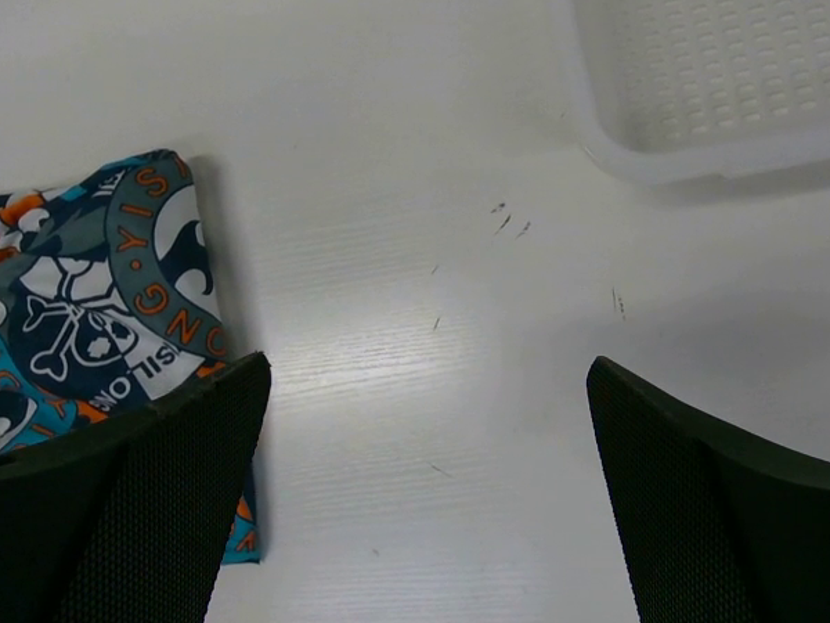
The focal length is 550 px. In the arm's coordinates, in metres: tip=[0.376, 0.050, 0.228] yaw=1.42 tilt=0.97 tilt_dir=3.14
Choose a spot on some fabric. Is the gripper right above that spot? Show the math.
Fabric: pixel (108, 319)
Spot straight below the gripper: (511, 354)
Offset right in the image ≈ -0.253 m
Offset up in the image ≈ 0.022 m
Image right, in the arm's axes = (cos(yaw), sin(yaw)) = (cos(1.42), sin(1.42)) = (0.150, 0.989)
Image up, in the arm's axes = (-sin(yaw), cos(yaw)) = (-0.989, 0.150)
Move = offset right × image right + offset up × image up = -0.253 × (0.150, 0.989) + 0.022 × (-0.989, 0.150) = (-0.060, -0.247) m
Target = tip + move = (0.376, 0.050) + (-0.060, -0.247) = (0.316, -0.197) m
Distance to move = √((-0.060)² + (-0.247)²) = 0.254 m
Lined up (within 0.02 m)? 0.254 ≥ 0.02, so no
